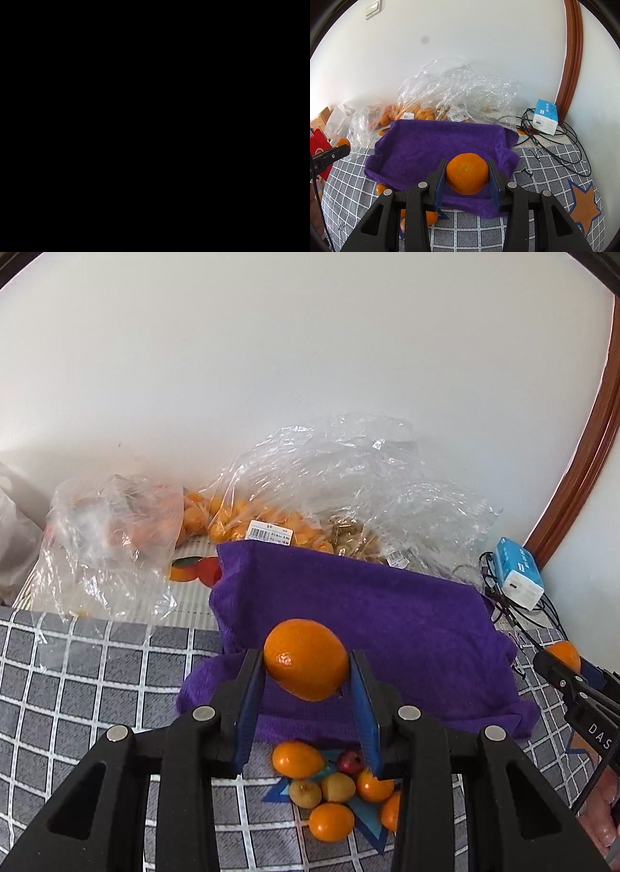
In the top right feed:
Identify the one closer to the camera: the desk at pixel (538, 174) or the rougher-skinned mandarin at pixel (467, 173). The rougher-skinned mandarin.
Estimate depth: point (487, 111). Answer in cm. Around 39.0 centimetres.
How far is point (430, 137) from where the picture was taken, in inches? Around 13.1 inches.
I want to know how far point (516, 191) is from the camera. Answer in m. Around 0.067 metres.
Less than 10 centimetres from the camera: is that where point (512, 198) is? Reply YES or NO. YES.
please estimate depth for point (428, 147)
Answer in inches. Around 11.9 inches.
